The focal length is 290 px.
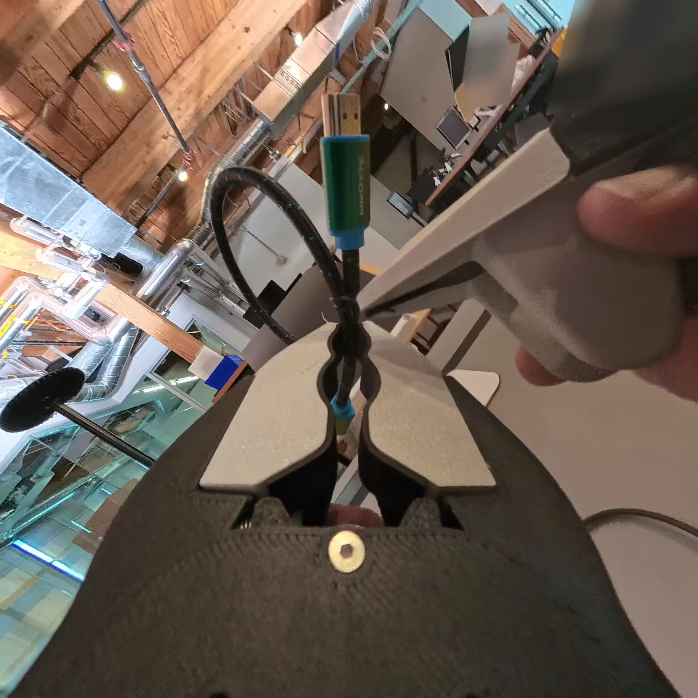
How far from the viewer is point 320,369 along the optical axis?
9.6 centimetres

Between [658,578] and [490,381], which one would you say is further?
[490,381]

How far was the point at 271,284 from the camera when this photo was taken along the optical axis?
192.4 cm

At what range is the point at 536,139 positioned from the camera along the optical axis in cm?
7.0

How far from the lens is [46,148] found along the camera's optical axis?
2.28 m

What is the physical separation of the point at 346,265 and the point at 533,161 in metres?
0.06

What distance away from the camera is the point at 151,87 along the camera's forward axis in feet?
6.74

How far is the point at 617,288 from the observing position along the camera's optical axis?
2.69 inches

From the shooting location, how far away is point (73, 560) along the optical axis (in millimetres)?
4463

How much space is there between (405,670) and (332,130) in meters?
0.12

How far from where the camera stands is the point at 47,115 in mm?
2146

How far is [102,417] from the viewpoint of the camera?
3.70 meters

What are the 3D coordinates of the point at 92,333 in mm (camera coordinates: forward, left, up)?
(2760, 2414, 146)

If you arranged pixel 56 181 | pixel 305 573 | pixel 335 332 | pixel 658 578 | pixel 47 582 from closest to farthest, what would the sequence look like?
1. pixel 305 573
2. pixel 335 332
3. pixel 658 578
4. pixel 56 181
5. pixel 47 582

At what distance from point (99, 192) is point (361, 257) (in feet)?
10.95

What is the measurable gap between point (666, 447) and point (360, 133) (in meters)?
0.33

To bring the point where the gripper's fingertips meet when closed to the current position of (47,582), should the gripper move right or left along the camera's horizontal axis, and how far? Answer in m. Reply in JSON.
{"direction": "left", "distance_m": 4.353}

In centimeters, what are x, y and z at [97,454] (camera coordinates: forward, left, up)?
(389.3, 334.6, -139.9)

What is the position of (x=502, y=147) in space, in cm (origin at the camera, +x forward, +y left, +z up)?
(330.9, -174.0, 227.4)

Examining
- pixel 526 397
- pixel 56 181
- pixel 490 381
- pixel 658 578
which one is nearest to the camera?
pixel 658 578

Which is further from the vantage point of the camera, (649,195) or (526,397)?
(526,397)

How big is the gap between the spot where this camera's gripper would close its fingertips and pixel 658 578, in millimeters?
267

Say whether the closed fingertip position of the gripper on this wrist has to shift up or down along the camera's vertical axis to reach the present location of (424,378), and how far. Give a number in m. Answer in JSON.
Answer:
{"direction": "down", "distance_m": 0.020}

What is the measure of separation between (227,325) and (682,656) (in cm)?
434.3

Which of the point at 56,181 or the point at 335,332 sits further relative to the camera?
the point at 56,181

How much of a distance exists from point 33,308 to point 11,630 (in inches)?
172.34

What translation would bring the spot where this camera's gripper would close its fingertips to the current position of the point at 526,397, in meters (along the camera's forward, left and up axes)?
(0.252, -0.239, -0.076)
